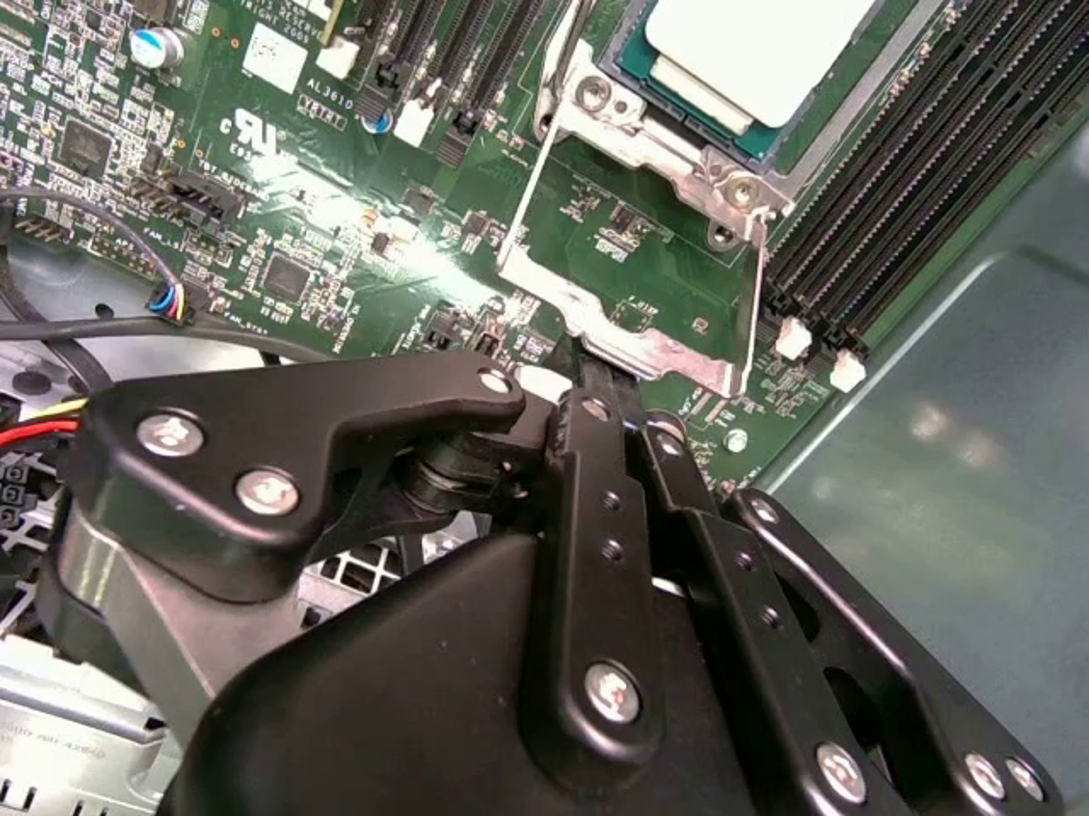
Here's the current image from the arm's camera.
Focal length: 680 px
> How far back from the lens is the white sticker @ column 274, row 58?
approx. 0.165 metres
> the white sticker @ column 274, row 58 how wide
approx. 0.013 metres
